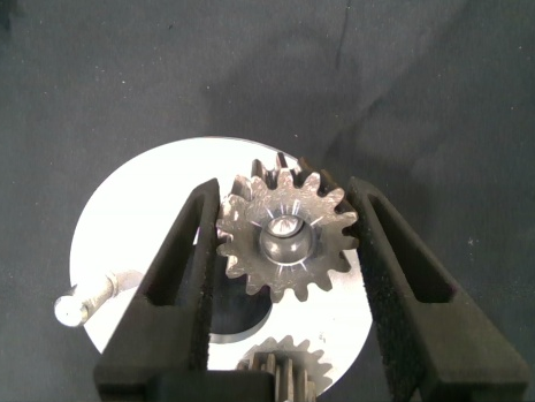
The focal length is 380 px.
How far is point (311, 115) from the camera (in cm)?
14.7
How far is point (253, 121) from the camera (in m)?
0.151
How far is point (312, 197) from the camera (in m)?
0.105
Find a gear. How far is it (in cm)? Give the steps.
Position in the image: (287, 213)
Edges: (223, 200), (349, 267)
Apparent size = √((349 − 223)² + (267 − 200)²) = 143 px
Actual size ≈ 4.2 cm
Distance = focal length × actual size ÷ apparent size = 380 × 4.2 ÷ 143 = 11.2 cm
